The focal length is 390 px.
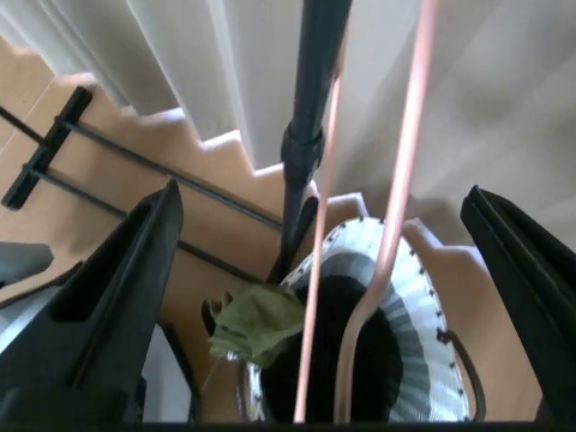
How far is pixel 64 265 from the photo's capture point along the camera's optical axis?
3.437 ft

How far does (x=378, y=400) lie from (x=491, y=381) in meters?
0.42

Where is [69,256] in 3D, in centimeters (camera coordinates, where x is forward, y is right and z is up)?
(105.1, -58.8, -10.8)

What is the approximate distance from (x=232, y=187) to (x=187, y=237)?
18.0 centimetres

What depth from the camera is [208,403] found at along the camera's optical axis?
3.351 feet

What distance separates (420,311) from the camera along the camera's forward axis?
26.03 inches

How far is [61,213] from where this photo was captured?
106.8 cm

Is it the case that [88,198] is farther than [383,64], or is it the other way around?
[88,198]

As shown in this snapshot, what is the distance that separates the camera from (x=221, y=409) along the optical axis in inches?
40.30

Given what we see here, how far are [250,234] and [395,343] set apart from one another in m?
0.47

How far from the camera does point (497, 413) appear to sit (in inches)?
38.98

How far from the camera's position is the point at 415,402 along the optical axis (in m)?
0.72

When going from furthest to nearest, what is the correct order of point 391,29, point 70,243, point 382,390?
point 70,243 → point 382,390 → point 391,29

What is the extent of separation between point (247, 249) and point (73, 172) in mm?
530

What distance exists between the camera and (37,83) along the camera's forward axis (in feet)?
3.65

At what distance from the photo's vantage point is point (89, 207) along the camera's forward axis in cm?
107.2

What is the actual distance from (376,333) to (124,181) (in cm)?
77.2

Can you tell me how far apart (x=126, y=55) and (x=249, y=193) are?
45.0 centimetres

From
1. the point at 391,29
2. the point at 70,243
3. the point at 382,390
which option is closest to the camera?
the point at 391,29

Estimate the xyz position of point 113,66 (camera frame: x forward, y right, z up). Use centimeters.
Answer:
(100.1, -44.7, 38.3)

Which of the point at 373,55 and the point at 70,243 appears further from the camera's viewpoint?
the point at 70,243

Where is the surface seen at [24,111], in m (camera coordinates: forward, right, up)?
(1.104, -0.744, 0.297)
